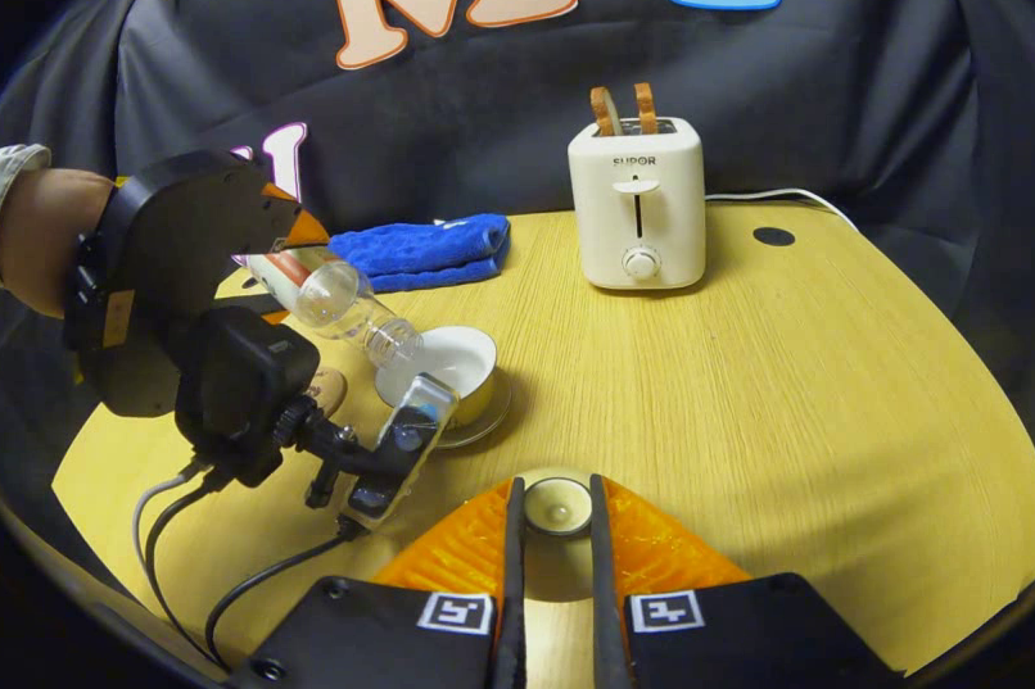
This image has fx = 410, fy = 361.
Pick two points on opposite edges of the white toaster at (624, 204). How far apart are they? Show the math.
True span ≈ 12.1 cm
Edges: (574, 207), (704, 200)
Apparent span = √((704 − 574)² + (207 − 200)²) = 130 px
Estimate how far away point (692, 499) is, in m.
0.211
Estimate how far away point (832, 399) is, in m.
0.252
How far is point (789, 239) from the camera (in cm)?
47.1
